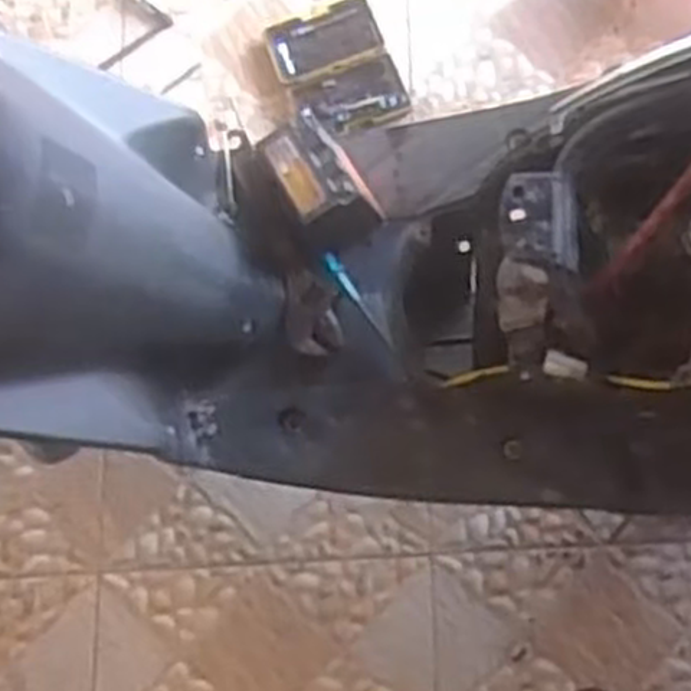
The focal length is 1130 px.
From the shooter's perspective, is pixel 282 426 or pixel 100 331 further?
pixel 282 426

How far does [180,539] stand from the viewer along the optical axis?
1390 millimetres

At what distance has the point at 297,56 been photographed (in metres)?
1.506

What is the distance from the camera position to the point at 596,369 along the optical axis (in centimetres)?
91.1

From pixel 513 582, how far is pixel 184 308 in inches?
20.89

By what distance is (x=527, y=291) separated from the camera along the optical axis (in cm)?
99.2

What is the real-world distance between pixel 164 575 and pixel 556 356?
2.204 ft

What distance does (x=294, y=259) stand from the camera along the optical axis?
1.190 meters

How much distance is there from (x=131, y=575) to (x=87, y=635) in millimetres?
83

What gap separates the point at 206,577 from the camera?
4.524ft

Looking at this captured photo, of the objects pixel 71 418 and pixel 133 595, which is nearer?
pixel 71 418

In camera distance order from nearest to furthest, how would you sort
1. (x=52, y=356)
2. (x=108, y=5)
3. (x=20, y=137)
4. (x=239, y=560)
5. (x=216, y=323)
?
(x=20, y=137)
(x=52, y=356)
(x=216, y=323)
(x=239, y=560)
(x=108, y=5)

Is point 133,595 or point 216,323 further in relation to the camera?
point 133,595

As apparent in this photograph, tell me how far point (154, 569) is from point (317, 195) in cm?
53.3

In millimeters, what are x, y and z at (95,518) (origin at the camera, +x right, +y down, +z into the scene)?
(-298, 206, 1409)

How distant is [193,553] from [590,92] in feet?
2.457

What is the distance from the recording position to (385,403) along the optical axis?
116.7 centimetres

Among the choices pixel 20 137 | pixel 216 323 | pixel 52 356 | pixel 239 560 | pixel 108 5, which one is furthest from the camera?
pixel 108 5

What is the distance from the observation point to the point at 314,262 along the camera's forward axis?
3.889ft

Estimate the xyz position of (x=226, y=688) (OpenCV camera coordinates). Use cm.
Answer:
(-13.4, 39.3, 135.0)

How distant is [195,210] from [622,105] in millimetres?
413

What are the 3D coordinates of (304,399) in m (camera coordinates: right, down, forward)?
(-0.042, 0.055, 1.195)

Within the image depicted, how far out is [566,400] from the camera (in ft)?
3.269
